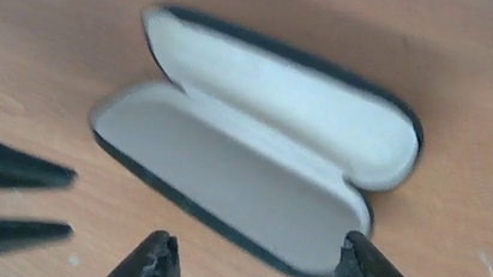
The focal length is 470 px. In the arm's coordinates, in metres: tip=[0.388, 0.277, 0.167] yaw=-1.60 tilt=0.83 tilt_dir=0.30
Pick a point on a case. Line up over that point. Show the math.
Case: pixel (266, 139)
Spot straight below the gripper: (362, 236)
Offset right in the image: about -0.049 m
Offset up in the image: about 0.052 m
Image right, in the arm's axes = (cos(yaw), sin(yaw)) = (cos(-1.60), sin(-1.60)) = (-0.029, -1.000)
Image up, in the arm's axes = (-sin(yaw), cos(yaw)) = (1.000, -0.029)
Move = offset right * image right + offset up * image up = -0.049 * (-0.029, -1.000) + 0.052 * (1.000, -0.029) = (0.053, 0.047) m
New position = tip + move = (0.388, 0.277) + (0.053, 0.047) = (0.441, 0.324) m
Length of the move = sqrt(0.053^2 + 0.047^2) = 0.071 m
Lined up before moving (within 0.02 m)? 0.071 >= 0.02, so no
